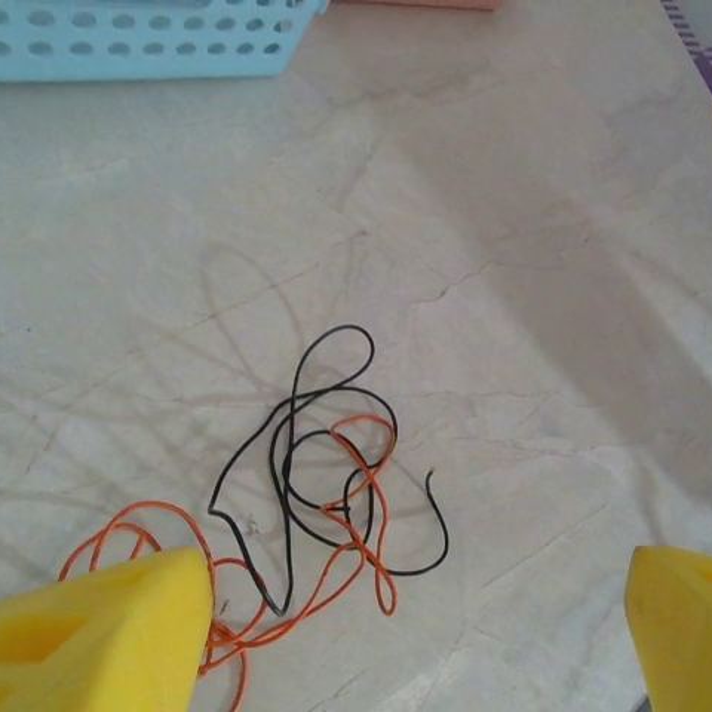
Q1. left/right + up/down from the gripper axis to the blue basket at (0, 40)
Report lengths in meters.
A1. left by 0.153 metres; up by 0.084 metres

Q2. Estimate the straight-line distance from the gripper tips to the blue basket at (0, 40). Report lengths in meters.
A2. about 0.249 metres

